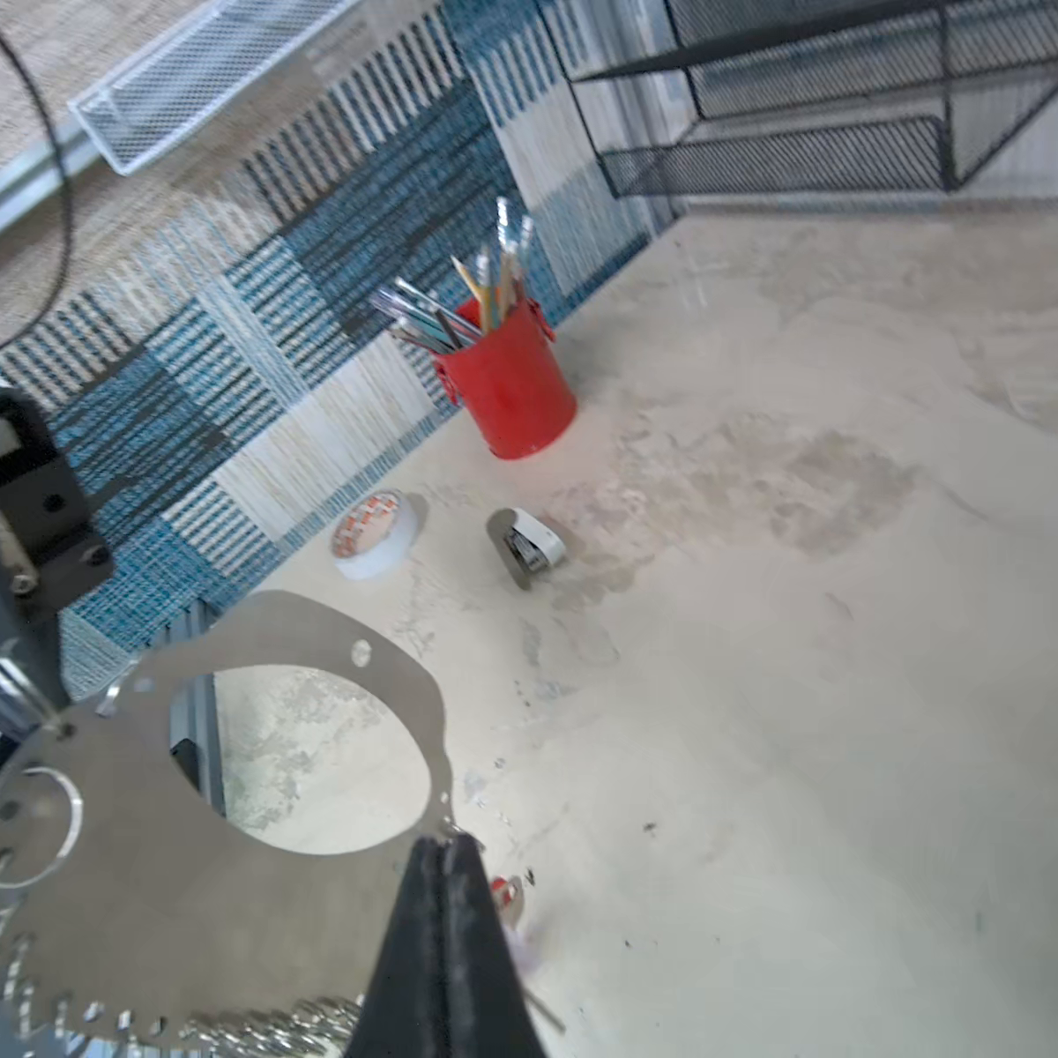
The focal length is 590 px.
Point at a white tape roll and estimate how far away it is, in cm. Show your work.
Location: (372, 538)
Endpoints: (332, 555), (415, 514)
Apparent size = sqrt((415 - 332)^2 + (555 - 514)^2) = 93 px
Physical size ≈ 8.7 cm
Distance = focal length * physical size / apparent size = 590 * 8.7 / 93 = 55.2 cm
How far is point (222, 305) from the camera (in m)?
0.611
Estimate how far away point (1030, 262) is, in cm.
38.7
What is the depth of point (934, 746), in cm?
25.2
